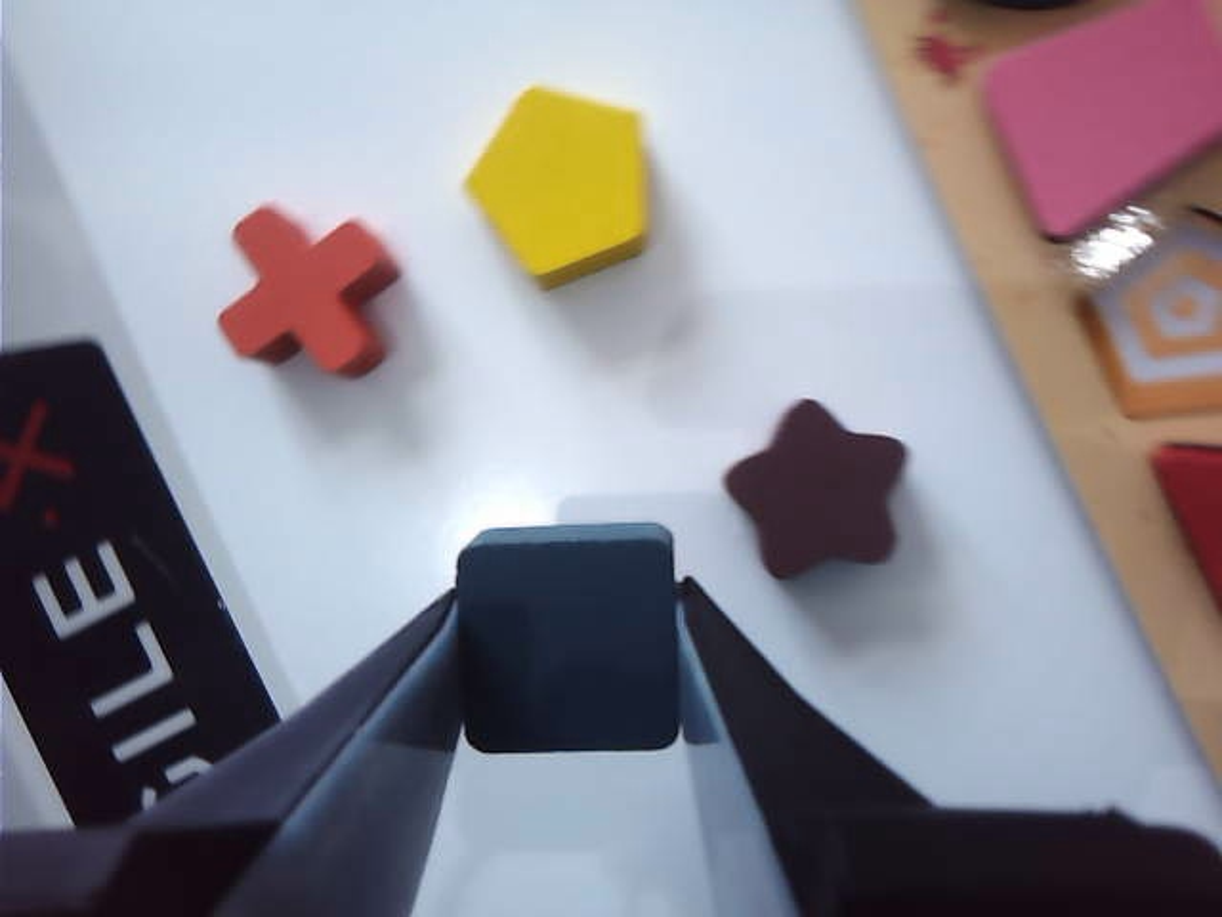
Input: In the camera's frame, with x right, y down, z forward, what is the (x, y, z) position of the star cut-out in centimetres?
Output: (3.6, 0.7, 16.2)
Input: Determine the vector, in centimetres, from the camera's origin to the yellow pentagon, with components along x right, y down, z forward.
Output: (-1.2, -5.2, 16.6)
Input: Compute the position of the red cross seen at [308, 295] relative to the camera in centimetres. Axis convention: x right, y down, z forward.
Output: (-6.1, -3.1, 16.9)
